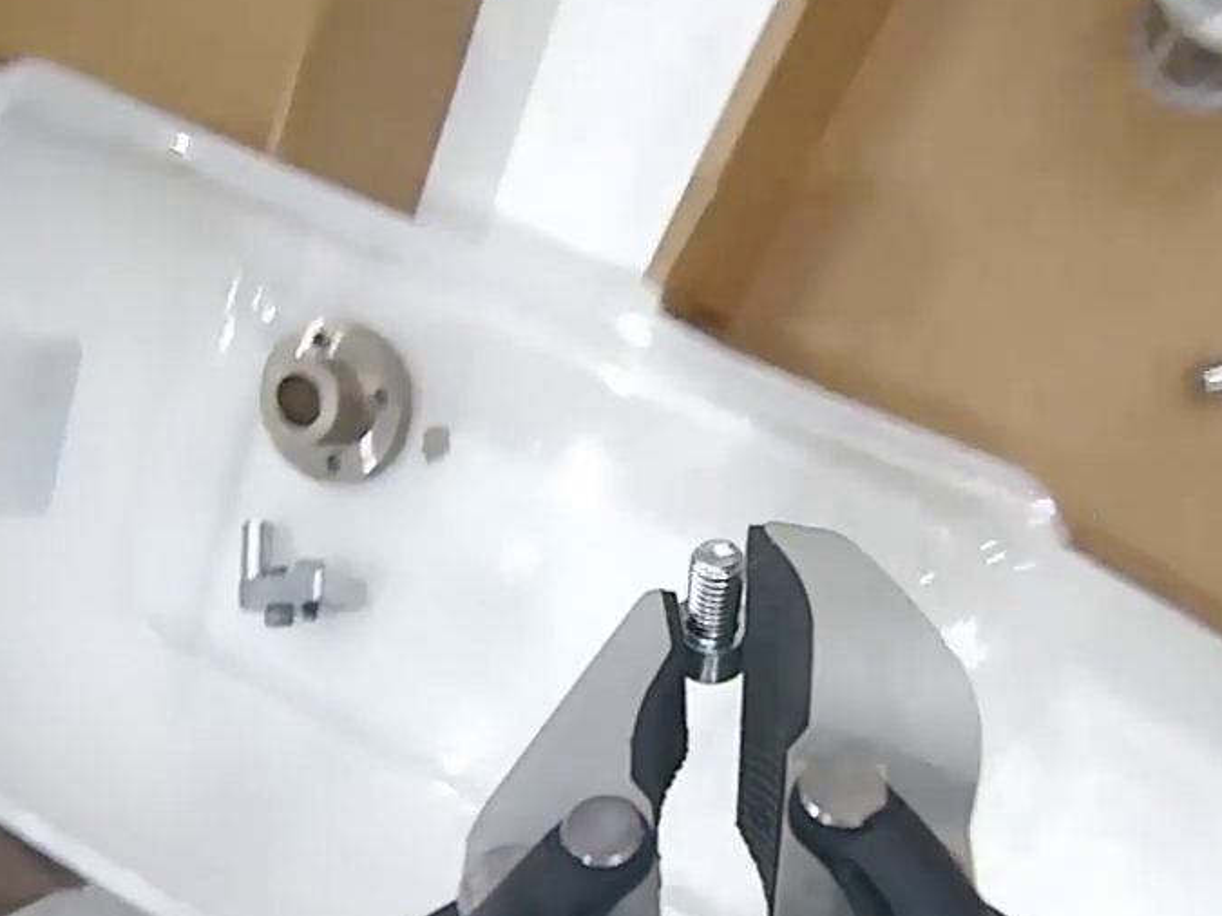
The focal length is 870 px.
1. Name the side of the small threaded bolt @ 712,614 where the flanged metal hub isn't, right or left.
right
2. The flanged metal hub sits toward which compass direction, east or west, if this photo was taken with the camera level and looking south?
east
